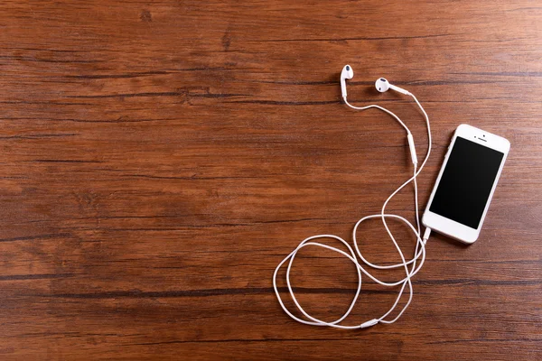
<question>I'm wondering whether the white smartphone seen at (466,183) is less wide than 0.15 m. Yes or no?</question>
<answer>Yes.</answer>
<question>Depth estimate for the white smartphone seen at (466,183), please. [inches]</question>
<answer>Approximately 34.1 in.</answer>
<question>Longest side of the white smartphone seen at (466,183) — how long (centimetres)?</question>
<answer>12.2 cm, roughly.</answer>
